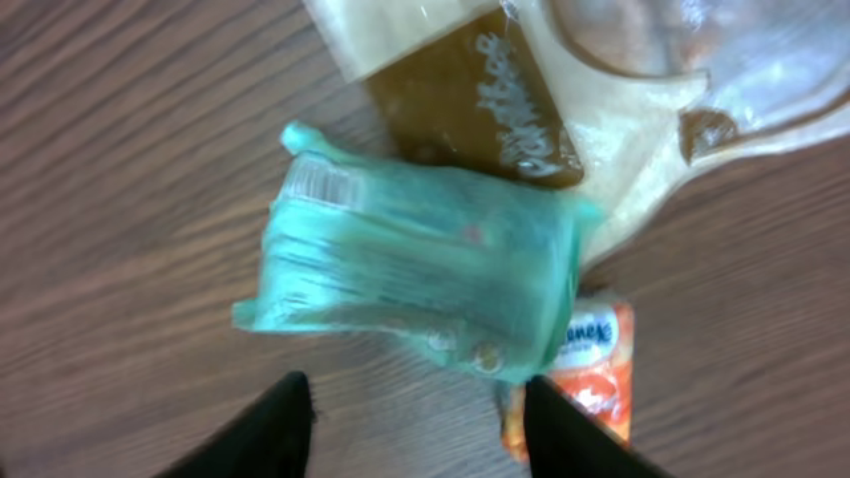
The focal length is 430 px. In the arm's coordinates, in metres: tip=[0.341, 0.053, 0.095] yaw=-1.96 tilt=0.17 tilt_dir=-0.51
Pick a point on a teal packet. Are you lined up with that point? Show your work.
Teal packet: at (423, 252)
Spot straight below the gripper: (418, 285)
Gap right in the picture ≈ 0.002 m
Gap up in the picture ≈ 0.012 m
Picture right, in the arm's axes = (cos(yaw), sin(yaw)) = (cos(-1.96), sin(-1.96)) = (-0.379, -0.925)
Picture up, in the arm's axes = (-sin(yaw), cos(yaw)) = (0.925, -0.379)
Move = gap right · picture right + gap up · picture up = 0.002 · (-0.379, -0.925) + 0.012 · (0.925, -0.379) = (0.010, -0.006) m
Target = tip + move = (0.341, 0.053) + (0.010, -0.006) = (0.351, 0.047) m
Length of the move = √(0.010² + (-0.006)²) = 0.012 m
Lined up (within 0.02 m)? 0.012 < 0.02, so yes
